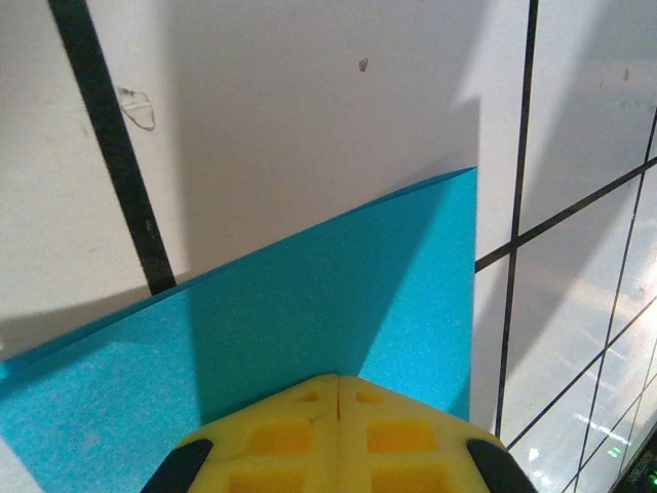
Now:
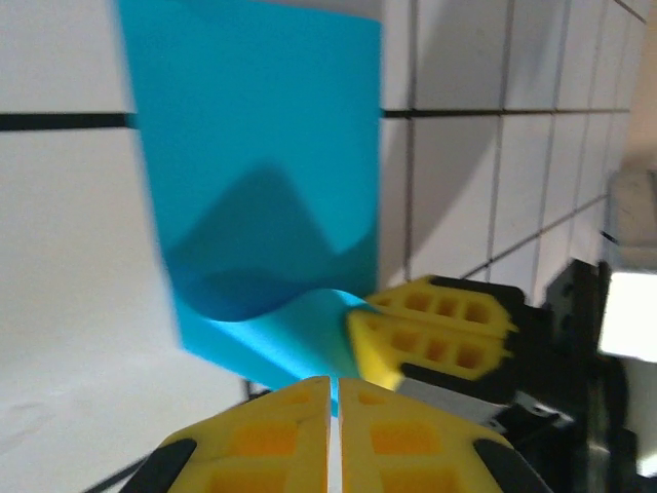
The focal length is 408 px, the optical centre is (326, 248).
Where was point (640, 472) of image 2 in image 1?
out of view
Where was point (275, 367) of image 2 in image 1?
out of view
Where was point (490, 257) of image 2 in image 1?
[607, 342]
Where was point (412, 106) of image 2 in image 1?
[514, 235]
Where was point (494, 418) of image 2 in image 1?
out of view
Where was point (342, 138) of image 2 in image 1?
[408, 335]
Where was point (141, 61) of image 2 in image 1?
[54, 433]
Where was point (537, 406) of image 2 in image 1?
out of view
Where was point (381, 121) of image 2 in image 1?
[468, 280]
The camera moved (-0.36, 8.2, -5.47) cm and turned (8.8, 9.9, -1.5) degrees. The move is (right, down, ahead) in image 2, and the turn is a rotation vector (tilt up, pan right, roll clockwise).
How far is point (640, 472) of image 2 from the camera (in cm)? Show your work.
In image 1: out of view, so can't triangulate
Depth by eye ≈ 12.8 cm
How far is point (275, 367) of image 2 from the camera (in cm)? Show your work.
In image 1: out of view, so can't triangulate
Depth by eye ≈ 14.5 cm
